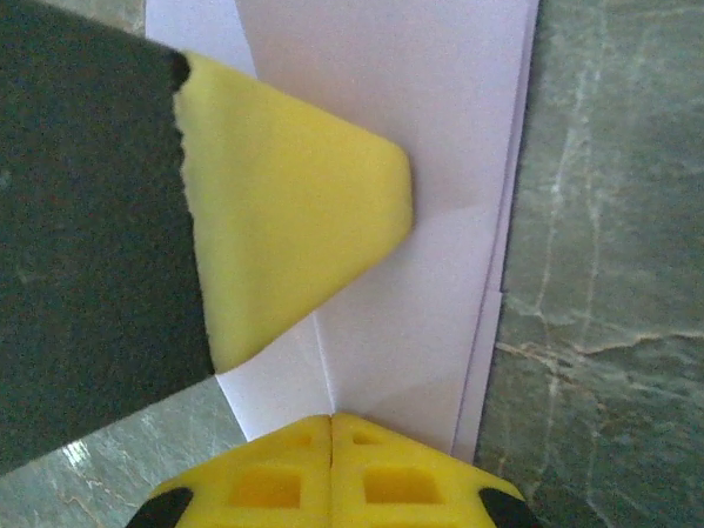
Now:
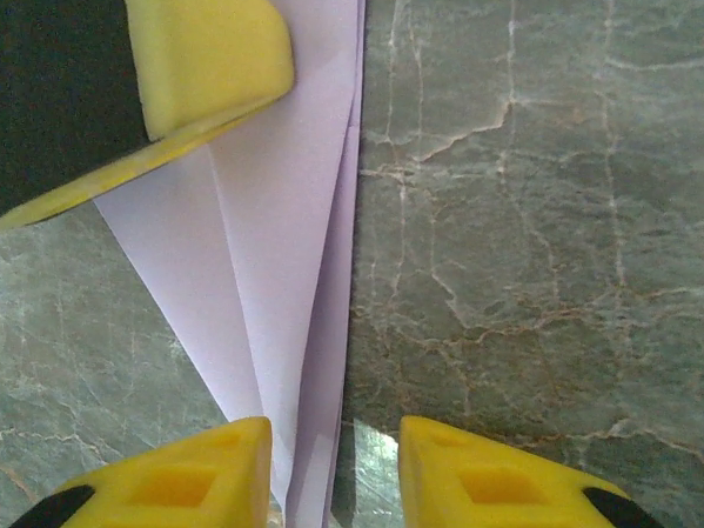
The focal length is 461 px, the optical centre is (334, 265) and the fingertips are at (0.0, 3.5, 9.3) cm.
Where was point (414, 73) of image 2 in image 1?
[587, 236]
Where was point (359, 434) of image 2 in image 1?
out of view
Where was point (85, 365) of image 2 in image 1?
[166, 449]
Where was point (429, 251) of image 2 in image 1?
[586, 469]
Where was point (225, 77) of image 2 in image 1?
[325, 258]
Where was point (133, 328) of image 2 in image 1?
[214, 432]
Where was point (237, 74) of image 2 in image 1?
[342, 248]
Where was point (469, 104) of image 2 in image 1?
[672, 295]
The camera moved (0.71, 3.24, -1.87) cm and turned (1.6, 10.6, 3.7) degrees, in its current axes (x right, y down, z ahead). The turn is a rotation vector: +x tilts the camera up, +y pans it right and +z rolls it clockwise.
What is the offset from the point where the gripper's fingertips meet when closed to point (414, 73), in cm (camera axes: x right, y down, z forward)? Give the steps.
Match in image 1: (587, 236)
Lens distortion: small
With the camera's turn undone = (587, 236) rotated by (-1.6, -10.6, -3.7) degrees = (483, 238)
Parallax in y = 238 − 73 = 165 px
Pixels from centre = 238 − 265 = -27 px
Depth = (focal length × move down − pixels from centre × move ahead) / parallax = (461 × 3.24 − (-27) × (-1.87)) / 165 = (1493.64 − 50.49) / 165 = 1443.15 / 165 = 8.7 cm
Right of the camera = (x − centre x) × depth / focal length = (414 − 334) × 8.7 / 461 = 1.5 cm
Down from the camera = (y − centre y) × depth / focal length = (73 − 265) × 8.7 / 461 = -3.6 cm
Offset = (right, down, depth) − fingertips = (1.5, -3.6, 8.7) − (0.0, 3.5, 9.3) = (1.5, -7.1, -0.6) cm
Would closing now pinch that exact spot? no
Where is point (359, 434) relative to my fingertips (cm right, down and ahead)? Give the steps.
Match in image 1: out of view, so can't triangulate
Depth ≈ 10.3 cm
Right of the camera = (x − centre x) × depth / focal length = (359 − 334) × 10.3 / 461 = 0.6 cm
Down from the camera = (y − centre y) × depth / focal length = (434 − 265) × 10.3 / 461 = 3.8 cm
Offset = (right, down, depth) − fingertips = (0.6, 3.8, 10.3) − (0.0, 3.5, 9.3) = (0.6, 0.3, 1.0) cm
Would closing now pinch that exact spot? maybe
